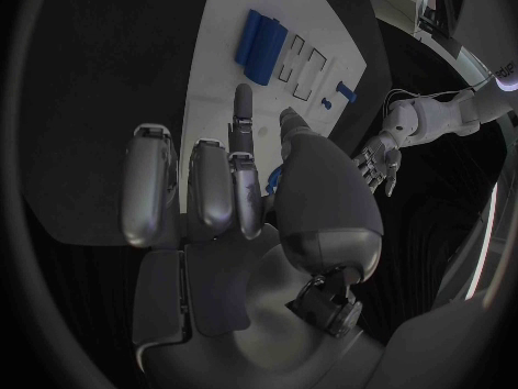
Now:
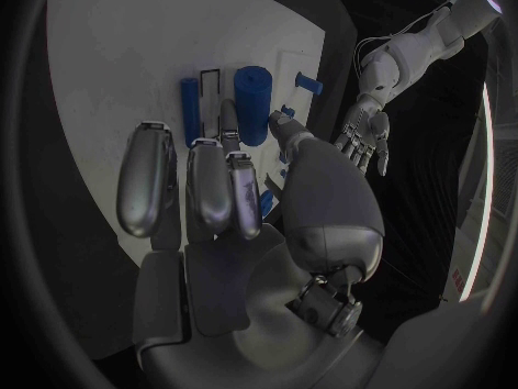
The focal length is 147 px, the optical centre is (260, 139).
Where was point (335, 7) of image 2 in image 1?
[379, 50]
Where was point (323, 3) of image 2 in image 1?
[370, 42]
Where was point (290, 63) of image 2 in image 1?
[337, 69]
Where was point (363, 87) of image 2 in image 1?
[386, 125]
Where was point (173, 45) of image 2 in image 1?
[284, 9]
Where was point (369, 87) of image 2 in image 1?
[391, 125]
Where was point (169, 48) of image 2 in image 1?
[281, 9]
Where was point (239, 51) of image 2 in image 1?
[313, 39]
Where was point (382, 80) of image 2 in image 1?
[402, 123]
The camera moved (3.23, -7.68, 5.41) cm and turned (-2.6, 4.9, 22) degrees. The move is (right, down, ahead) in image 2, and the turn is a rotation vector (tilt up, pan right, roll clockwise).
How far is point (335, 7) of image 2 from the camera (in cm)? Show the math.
In image 1: (379, 50)
Lens distortion: too large to triangulate
Depth by eye: about 27.3 cm
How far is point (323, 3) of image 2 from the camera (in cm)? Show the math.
In image 1: (370, 42)
Lens distortion: too large to triangulate
Depth by eye: about 23.2 cm
